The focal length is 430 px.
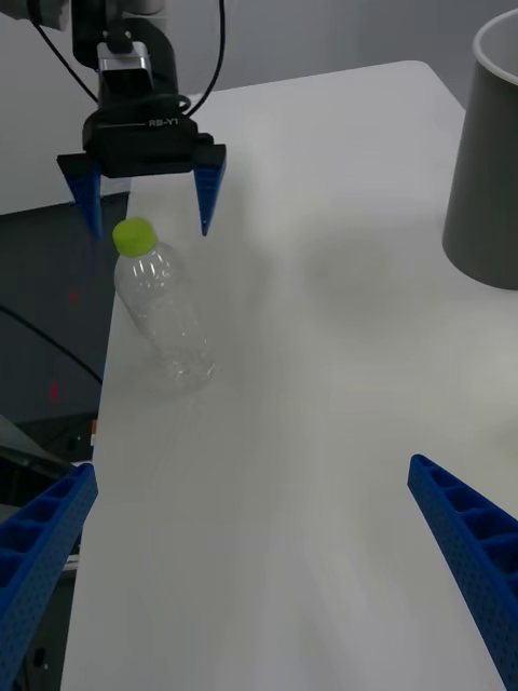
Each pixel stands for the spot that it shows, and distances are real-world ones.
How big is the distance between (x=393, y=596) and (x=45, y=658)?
30.93 inches

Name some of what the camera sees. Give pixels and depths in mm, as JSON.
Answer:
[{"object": "plastic bottle", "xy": [162, 309], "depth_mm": 340}]

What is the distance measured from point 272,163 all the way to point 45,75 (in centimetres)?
132.8

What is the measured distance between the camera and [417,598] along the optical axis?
1.057ft

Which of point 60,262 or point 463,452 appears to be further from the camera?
point 60,262

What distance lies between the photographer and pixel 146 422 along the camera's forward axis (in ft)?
1.383

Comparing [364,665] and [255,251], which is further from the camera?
[255,251]

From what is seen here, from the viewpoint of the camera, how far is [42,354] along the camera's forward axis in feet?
5.065

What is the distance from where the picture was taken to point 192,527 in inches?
14.09

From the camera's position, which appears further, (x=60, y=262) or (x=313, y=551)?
(x=60, y=262)

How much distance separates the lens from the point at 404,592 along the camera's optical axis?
1.064ft

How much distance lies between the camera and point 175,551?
34.7cm

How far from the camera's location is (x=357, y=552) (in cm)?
34.1

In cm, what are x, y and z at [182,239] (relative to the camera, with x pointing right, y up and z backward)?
(-9.7, 14.9, -57.7)

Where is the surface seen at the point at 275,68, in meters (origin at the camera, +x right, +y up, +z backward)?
(0.076, 1.013, -1.517)

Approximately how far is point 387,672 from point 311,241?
1.501ft

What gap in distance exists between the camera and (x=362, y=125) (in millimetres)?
715

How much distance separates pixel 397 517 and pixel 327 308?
23.7 cm
